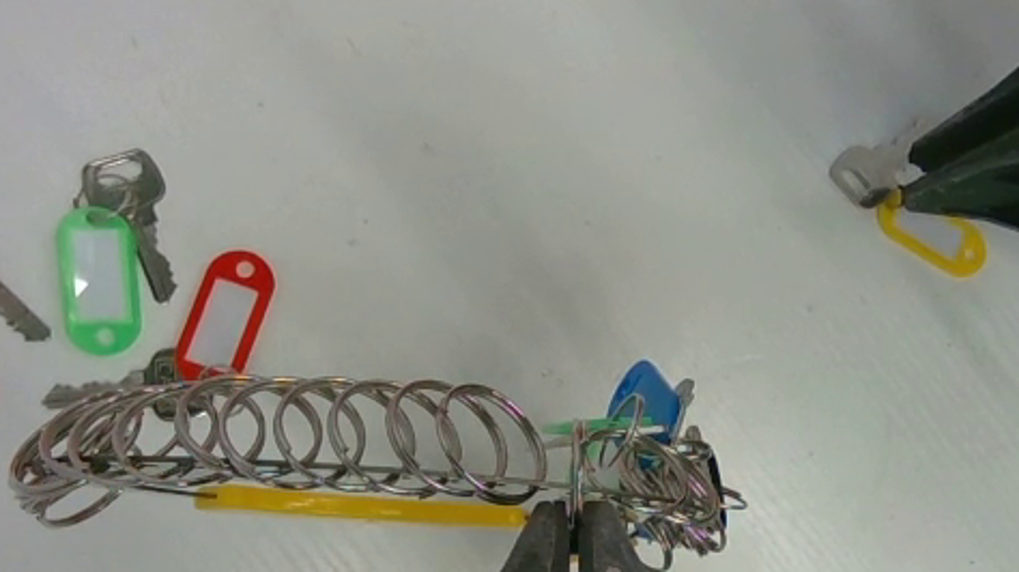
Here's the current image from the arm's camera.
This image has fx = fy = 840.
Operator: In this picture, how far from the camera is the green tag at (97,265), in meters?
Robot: roughly 0.271 m
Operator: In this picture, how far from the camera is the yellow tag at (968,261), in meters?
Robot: roughly 0.333 m
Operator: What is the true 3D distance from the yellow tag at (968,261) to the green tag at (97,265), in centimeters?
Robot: roughly 31.8 cm
